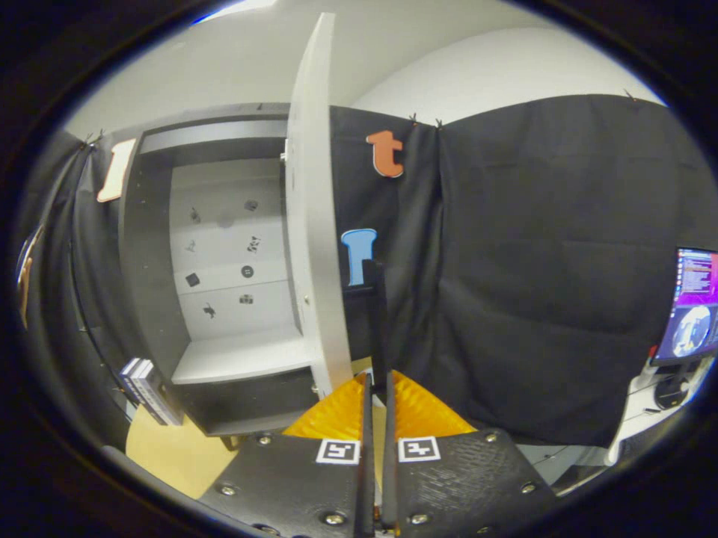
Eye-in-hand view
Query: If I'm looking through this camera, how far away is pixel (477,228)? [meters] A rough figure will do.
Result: 0.90 meters
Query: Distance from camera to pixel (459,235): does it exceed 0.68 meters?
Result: Yes
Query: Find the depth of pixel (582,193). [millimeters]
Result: 502 millimeters
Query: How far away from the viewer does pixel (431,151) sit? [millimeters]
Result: 1033 millimeters
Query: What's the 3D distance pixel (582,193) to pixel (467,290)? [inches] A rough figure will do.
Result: 26 inches
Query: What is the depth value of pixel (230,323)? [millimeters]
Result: 665 millimeters
